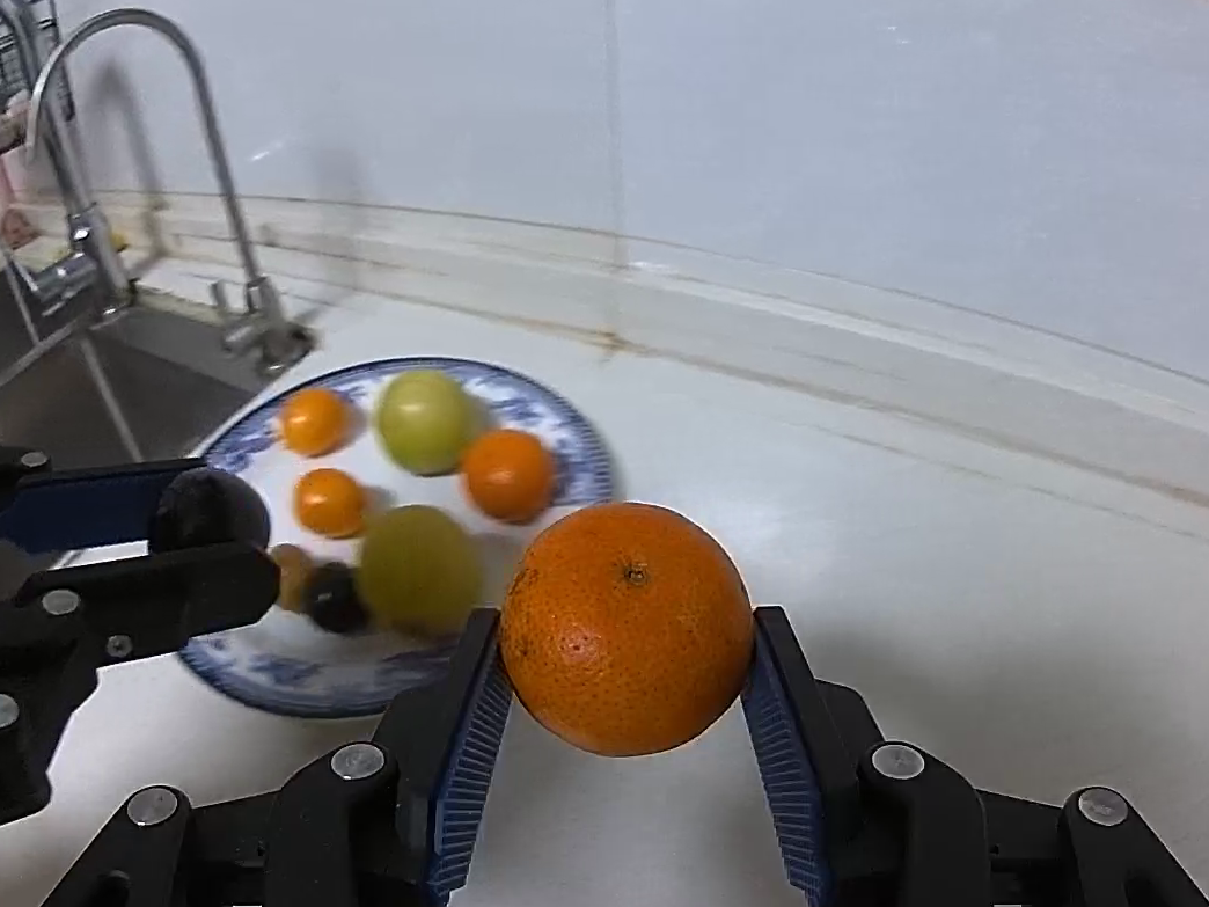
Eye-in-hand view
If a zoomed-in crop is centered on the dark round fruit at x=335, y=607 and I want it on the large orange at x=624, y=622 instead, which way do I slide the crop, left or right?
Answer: right
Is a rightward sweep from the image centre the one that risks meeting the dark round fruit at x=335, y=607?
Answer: no
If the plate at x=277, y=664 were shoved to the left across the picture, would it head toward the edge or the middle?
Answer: the edge
